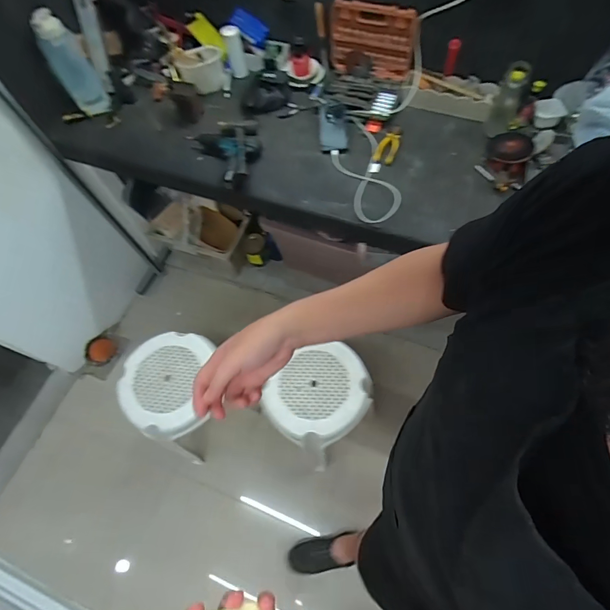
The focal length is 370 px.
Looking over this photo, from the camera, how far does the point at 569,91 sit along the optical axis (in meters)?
0.99

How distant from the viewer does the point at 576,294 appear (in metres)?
0.23

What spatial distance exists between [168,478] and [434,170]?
152.0 cm

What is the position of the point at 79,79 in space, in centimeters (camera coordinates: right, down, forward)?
(-71.1, -71.2, 123.5)

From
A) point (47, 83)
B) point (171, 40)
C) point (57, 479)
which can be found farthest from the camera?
point (57, 479)

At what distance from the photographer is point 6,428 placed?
151.7 cm

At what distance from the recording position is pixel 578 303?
22.3cm

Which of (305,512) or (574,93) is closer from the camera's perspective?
(574,93)

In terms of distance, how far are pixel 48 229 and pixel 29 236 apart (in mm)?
62

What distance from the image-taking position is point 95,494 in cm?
158.5

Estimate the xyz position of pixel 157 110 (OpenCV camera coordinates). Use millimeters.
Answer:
(-477, -634, 1256)

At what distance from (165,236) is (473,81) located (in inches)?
51.02

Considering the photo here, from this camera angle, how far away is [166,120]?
1.23 m

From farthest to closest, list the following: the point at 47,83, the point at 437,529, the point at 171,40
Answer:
the point at 171,40
the point at 47,83
the point at 437,529

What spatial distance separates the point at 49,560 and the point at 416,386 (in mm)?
1559

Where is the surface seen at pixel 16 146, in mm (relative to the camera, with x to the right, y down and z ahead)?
(-853, -468, 1161)

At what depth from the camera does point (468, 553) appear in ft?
0.81

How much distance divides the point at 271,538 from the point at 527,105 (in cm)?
165.1

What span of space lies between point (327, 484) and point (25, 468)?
1.20m

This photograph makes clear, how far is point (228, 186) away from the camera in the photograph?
1.04 metres

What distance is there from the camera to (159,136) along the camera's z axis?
3.951ft

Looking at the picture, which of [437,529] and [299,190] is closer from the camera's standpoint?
[437,529]

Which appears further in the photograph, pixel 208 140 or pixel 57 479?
pixel 57 479
